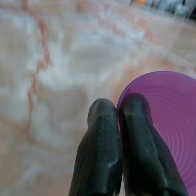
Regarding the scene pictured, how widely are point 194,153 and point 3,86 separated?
0.719 ft

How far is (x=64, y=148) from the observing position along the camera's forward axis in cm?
17.3

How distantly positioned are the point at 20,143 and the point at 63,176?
55mm

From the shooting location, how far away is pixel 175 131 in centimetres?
12.6

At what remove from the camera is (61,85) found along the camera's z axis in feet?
0.770

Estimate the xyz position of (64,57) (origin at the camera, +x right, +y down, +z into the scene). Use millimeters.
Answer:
(-56, -68, 282)

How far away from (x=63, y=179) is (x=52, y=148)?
0.111 ft

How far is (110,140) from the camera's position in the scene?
0.202ft

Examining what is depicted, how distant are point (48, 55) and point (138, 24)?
1.064ft

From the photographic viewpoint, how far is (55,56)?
0.279 meters

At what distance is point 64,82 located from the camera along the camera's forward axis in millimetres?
240

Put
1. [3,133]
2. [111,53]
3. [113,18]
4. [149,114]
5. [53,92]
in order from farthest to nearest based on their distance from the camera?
[113,18] → [111,53] → [53,92] → [3,133] → [149,114]

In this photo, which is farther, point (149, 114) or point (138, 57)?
point (138, 57)

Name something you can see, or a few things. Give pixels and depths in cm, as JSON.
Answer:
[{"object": "purple cup", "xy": [185, 134], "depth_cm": 12.0}]

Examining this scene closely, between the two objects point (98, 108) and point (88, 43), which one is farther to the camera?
point (88, 43)

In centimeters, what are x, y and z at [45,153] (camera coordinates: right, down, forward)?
(-5.3, 5.5, 16.6)

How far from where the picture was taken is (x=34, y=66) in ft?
0.823

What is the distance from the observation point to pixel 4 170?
149mm
